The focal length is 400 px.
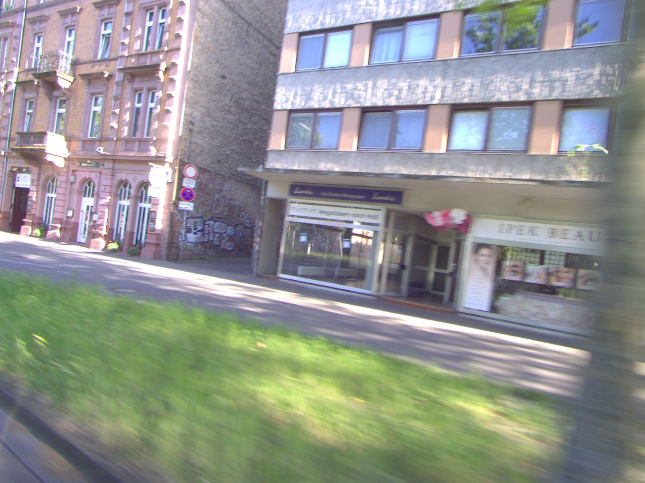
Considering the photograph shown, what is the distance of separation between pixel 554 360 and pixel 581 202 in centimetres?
480

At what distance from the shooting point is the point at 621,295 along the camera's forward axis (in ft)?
4.95

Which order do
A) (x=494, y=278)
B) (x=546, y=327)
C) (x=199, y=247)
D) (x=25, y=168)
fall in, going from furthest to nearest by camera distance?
1. (x=25, y=168)
2. (x=199, y=247)
3. (x=494, y=278)
4. (x=546, y=327)

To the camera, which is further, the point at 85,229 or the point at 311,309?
the point at 85,229

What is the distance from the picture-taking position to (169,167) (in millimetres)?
17578

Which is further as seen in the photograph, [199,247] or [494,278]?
[199,247]

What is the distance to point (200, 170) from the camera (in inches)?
726

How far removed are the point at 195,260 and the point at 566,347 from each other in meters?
15.2

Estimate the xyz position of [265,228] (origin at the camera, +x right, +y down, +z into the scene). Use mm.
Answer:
(-2126, -481, 15130)

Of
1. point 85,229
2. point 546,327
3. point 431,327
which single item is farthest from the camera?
point 85,229

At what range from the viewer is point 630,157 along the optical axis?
1494 millimetres

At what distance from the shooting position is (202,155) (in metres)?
18.6

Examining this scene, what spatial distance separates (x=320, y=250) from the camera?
28.6 metres

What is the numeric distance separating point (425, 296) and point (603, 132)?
1407 centimetres

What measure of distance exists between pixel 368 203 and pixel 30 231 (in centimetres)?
1937

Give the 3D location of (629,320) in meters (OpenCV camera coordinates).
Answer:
(1.21, 0.30, 1.51)

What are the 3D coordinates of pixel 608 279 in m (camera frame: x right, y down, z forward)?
(1.15, 0.15, 1.55)

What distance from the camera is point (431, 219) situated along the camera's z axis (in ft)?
39.1

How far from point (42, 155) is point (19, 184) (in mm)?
5182

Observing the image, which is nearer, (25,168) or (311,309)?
(311,309)

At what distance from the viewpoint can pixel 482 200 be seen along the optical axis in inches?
447

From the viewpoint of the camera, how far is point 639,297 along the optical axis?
4.89ft

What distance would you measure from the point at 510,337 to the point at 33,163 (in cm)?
2449
